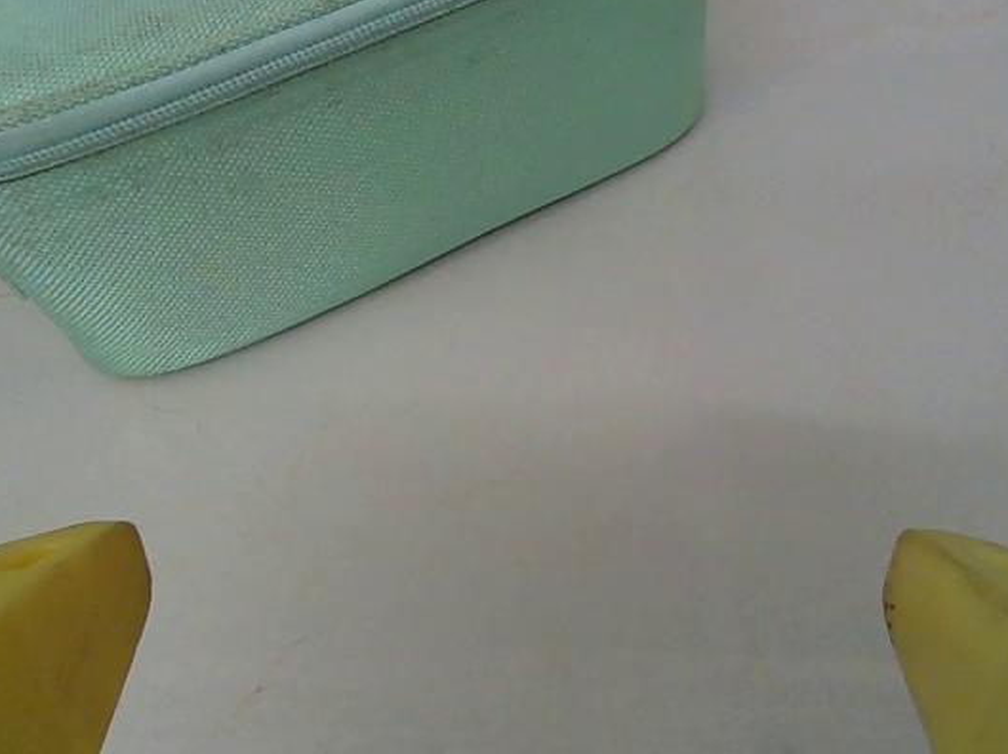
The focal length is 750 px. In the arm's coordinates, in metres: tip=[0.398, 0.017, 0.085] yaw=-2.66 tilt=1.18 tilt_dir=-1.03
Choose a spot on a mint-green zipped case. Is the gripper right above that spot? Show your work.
Mint-green zipped case: pixel (284, 90)
Going straight down, the gripper lands at: (562, 697)
Error right in the image: about -0.052 m
Error up in the image: about 0.106 m
Image right, in the arm's axes = (cos(yaw), sin(yaw)) = (cos(-2.66), sin(-2.66)) = (-0.886, -0.463)
Image up, in the arm's axes = (-sin(yaw), cos(yaw)) = (0.463, -0.886)
Move = error right * image right + error up * image up = -0.052 * (-0.886, -0.463) + 0.106 * (0.463, -0.886) = (0.095, -0.070) m
New position = tip + move = (0.398, 0.017) + (0.095, -0.070) = (0.493, -0.053) m
Length of the move = sqrt(0.095^2 + (-0.070)^2) = 0.118 m
Lined up (within 0.02 m)? 0.118 >= 0.02, so no
